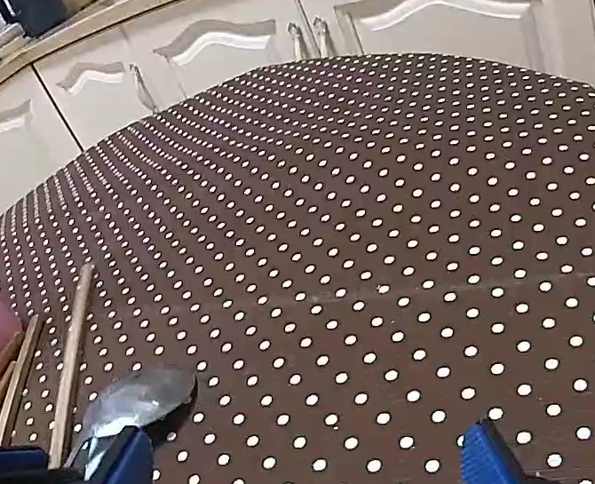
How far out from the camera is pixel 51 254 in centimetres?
34.3

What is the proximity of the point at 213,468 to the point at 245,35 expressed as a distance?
0.77 meters

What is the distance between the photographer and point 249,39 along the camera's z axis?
2.710 feet

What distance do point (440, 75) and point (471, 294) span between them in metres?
0.20

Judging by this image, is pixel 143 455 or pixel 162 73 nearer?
pixel 143 455

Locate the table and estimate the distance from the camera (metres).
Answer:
(438, 238), 0.215 metres

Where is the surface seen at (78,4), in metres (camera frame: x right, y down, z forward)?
(-0.694, -0.768, 1.542)

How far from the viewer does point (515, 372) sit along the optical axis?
15.3 cm

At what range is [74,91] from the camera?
117.4 centimetres

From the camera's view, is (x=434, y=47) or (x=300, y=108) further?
(x=434, y=47)

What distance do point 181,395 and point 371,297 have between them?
8.0 cm

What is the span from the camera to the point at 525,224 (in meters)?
0.20

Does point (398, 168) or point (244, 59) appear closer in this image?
point (398, 168)

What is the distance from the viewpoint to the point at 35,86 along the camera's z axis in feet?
3.95

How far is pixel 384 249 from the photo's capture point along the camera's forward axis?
22.1cm

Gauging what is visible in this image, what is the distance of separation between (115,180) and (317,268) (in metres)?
0.23

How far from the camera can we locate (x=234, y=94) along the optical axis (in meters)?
0.45

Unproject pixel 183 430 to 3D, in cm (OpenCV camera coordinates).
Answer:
(-4.1, 6.6, 18.4)
